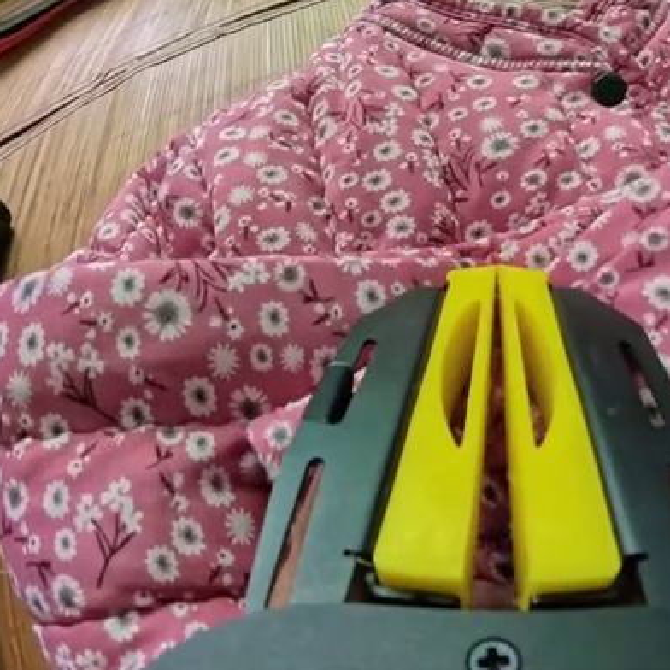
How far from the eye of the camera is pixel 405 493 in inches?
2.91

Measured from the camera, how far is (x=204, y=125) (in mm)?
195

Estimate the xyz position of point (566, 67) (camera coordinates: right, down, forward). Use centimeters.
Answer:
(8.7, -10.8, 15.8)

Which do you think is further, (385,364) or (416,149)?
(416,149)

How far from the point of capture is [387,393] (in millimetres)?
88

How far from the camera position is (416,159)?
15.7 centimetres

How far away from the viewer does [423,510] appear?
7.1 cm

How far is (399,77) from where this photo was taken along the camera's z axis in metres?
0.17

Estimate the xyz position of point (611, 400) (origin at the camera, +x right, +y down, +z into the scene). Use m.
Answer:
(0.048, 0.013, 0.075)

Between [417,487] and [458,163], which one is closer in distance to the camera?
[417,487]

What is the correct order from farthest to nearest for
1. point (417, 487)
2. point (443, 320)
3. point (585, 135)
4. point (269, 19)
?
1. point (269, 19)
2. point (585, 135)
3. point (443, 320)
4. point (417, 487)

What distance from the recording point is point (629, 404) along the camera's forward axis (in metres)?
0.07

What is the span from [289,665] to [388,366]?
0.183 ft

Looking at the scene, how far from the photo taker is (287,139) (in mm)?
172

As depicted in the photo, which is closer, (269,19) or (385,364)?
(385,364)

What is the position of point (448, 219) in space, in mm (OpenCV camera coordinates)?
(35, -36, 145)

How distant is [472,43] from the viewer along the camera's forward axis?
0.18 m

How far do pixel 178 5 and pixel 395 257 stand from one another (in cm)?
35.5

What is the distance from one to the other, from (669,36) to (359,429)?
0.667 ft

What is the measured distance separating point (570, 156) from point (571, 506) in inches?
4.96

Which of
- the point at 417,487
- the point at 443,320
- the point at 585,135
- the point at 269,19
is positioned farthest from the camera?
the point at 269,19

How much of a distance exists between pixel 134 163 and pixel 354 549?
25.5 centimetres

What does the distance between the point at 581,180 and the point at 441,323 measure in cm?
8.4
